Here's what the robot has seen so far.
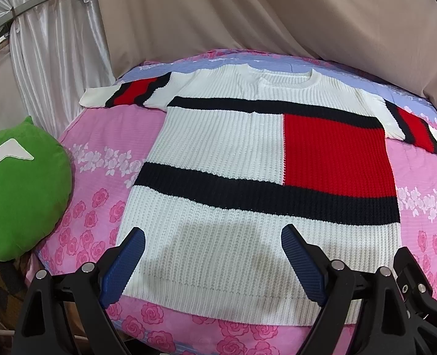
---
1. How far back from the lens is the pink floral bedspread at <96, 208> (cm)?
approx. 25.5 cm
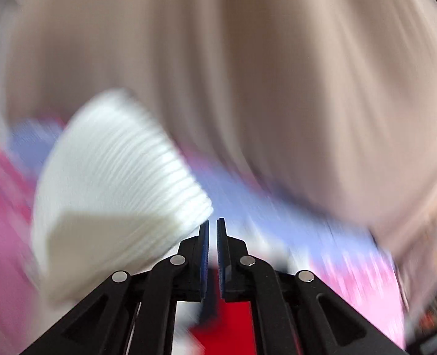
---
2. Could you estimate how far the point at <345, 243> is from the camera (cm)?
approx. 42.2 cm
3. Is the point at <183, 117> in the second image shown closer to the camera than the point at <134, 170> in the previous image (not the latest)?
no
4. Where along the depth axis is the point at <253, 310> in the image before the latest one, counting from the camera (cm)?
approx. 16.1 cm
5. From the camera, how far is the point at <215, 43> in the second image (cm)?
approx. 30.2 cm
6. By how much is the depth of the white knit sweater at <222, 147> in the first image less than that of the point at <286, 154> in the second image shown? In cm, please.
15.6 cm
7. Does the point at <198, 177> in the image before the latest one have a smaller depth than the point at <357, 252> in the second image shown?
yes
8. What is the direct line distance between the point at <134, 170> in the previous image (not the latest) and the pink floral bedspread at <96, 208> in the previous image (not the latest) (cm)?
approx. 9.1 cm
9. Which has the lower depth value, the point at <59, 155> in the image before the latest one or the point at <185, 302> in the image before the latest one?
the point at <185, 302> in the image before the latest one
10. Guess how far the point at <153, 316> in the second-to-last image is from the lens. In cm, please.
approx. 16.3 cm
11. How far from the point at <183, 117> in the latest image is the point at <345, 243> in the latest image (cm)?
approx. 55.8 cm
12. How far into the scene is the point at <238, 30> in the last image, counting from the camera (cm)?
approx. 27.3 cm
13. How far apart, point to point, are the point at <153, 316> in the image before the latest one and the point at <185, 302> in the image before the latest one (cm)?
approx. 4.4 cm
